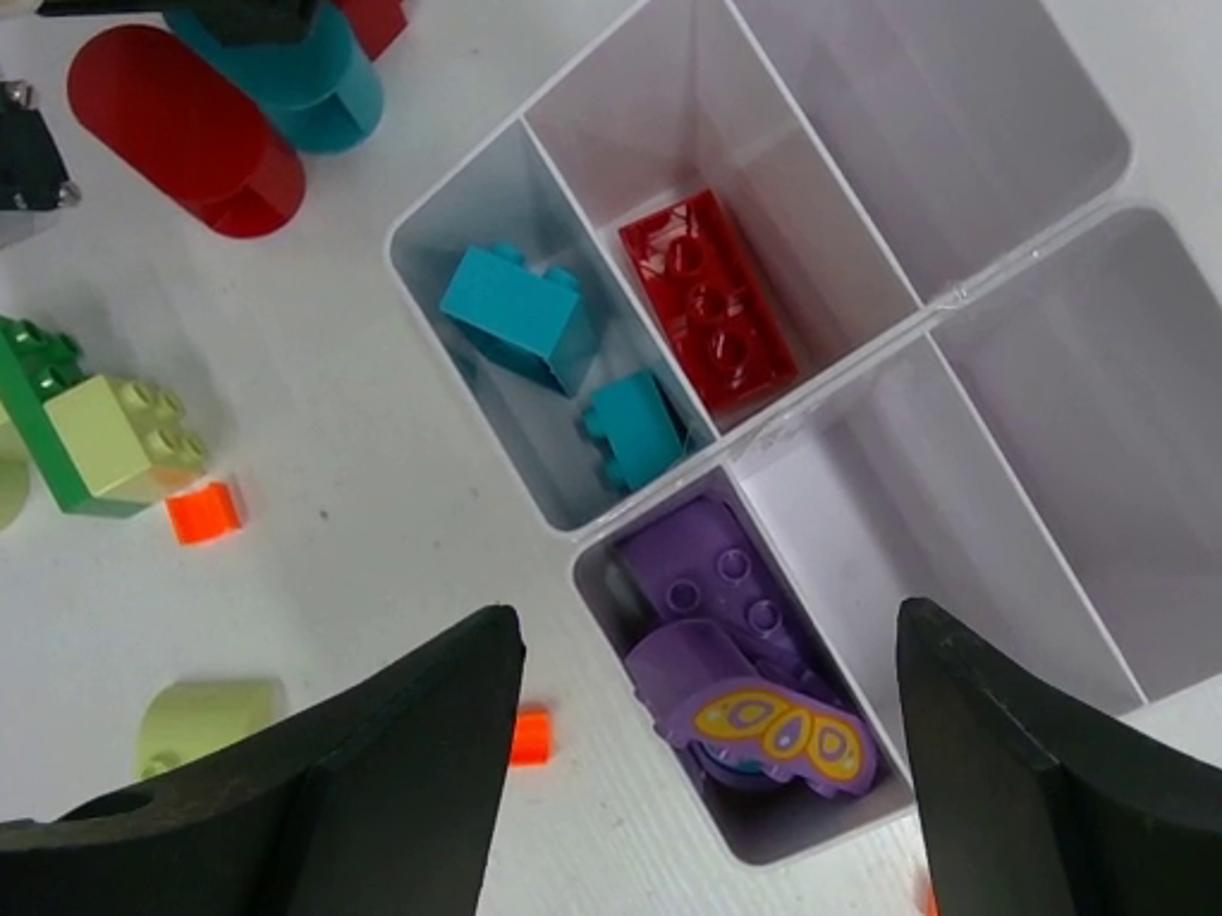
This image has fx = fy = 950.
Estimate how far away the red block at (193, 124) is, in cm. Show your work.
True size ≈ 3.7 cm
Edges: (149, 178), (229, 83)
Size in the image = √((229 - 149)² + (178 - 83)²) = 124 px
Depth = focal length · true size / size in the image = 950 · 3.7 / 124 = 28.3 cm
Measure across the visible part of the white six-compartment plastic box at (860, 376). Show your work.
True size ≈ 14.7 cm
Edges: (578, 545), (1148, 206)
Size in the image = √((1148 - 578)² + (545 - 206)²) = 663 px
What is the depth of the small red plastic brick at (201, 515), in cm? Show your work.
True size ≈ 1.9 cm
Edges: (175, 525), (233, 504)
Size in the image = √((233 - 175)² + (525 - 504)²) = 62 px
Depth = focal length · true size / size in the image = 950 · 1.9 / 62 = 29.1 cm
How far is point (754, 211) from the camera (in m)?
0.27
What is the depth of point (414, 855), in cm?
10.0
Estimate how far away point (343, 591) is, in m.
0.30
